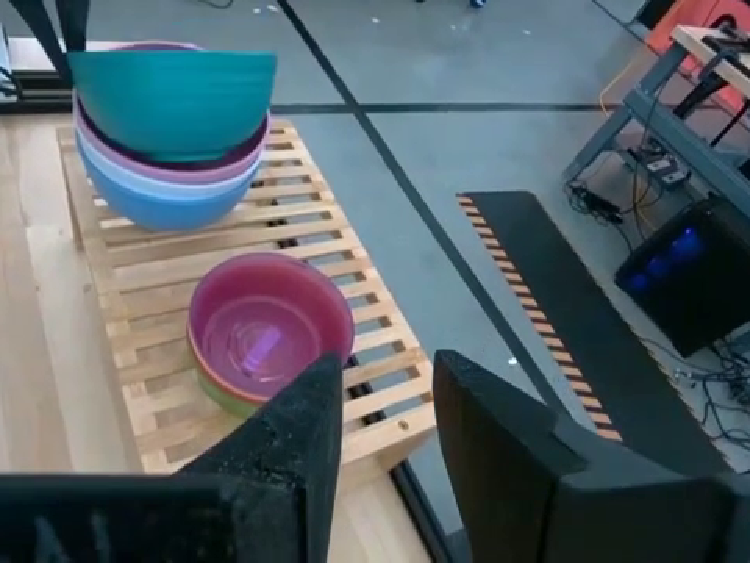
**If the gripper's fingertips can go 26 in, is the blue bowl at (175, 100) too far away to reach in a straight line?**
No.

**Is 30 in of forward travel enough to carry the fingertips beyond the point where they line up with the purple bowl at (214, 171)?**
Yes.

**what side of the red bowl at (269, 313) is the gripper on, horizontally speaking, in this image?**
Right.

